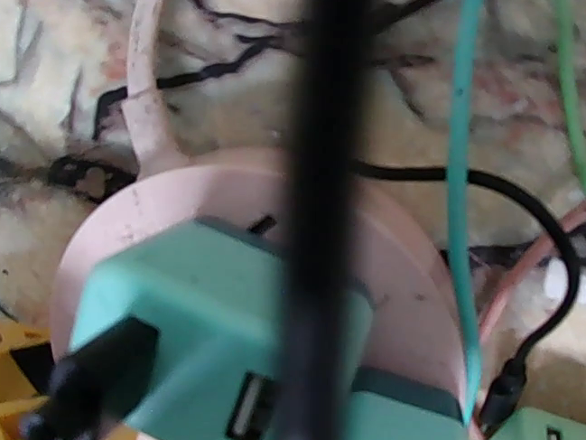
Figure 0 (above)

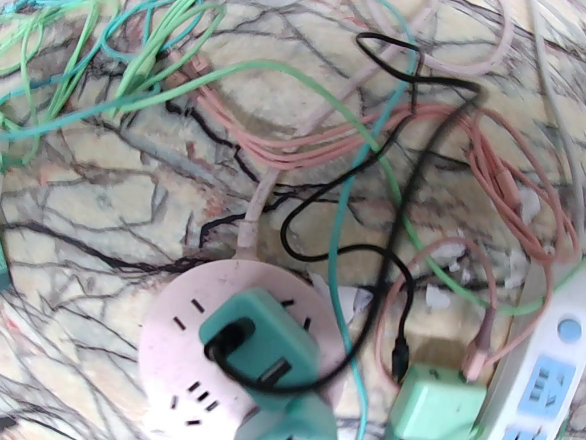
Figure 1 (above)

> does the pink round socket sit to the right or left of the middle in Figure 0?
Right.
